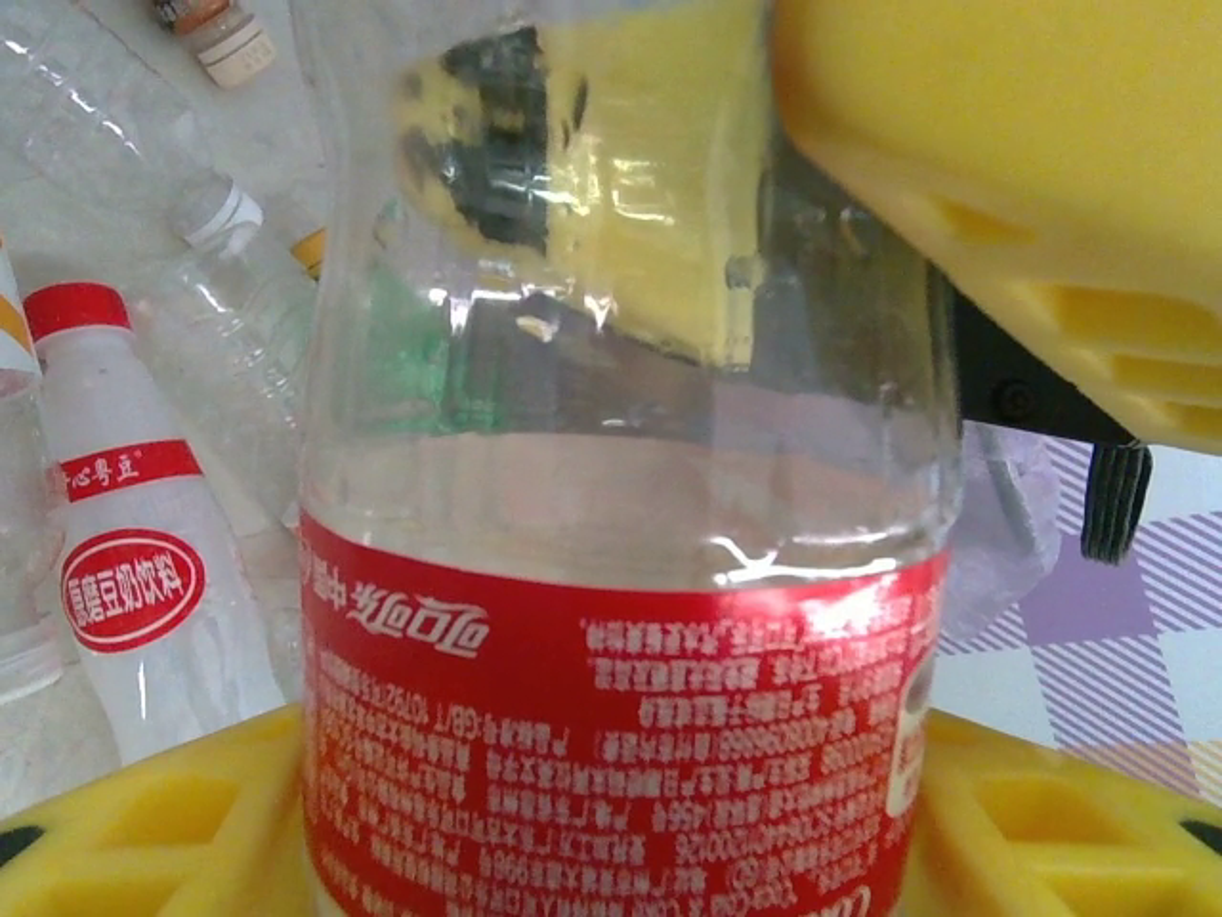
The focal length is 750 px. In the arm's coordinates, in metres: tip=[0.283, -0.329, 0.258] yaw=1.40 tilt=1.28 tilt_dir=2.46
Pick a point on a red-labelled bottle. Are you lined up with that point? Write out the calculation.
Red-labelled bottle: pixel (631, 574)
Spot straight below the gripper: left of the image
Error right in the image ~ -0.045 m, ignoring height (the point only appears right of the landing spot because of the viewpoint)
Error up in the image ~ 0.001 m
Image right, in the arm's axes = (cos(yaw), sin(yaw)) = (cos(1.40), sin(1.40)) = (0.170, 0.985)
Image up, in the arm's axes = (-sin(yaw), cos(yaw)) = (-0.985, 0.170)
Move = error right * image right + error up * image up = -0.045 * (0.170, 0.985) + 0.001 * (-0.985, 0.170) = (-0.009, -0.044) m
Target = tip + move = (0.283, -0.329) + (-0.009, -0.044) = (0.274, -0.373) m
Length of the move = sqrt((-0.009)**2 + (-0.044)**2) = 0.045 m
Lined up (within 0.02 m)? 0.045 >= 0.02, so no
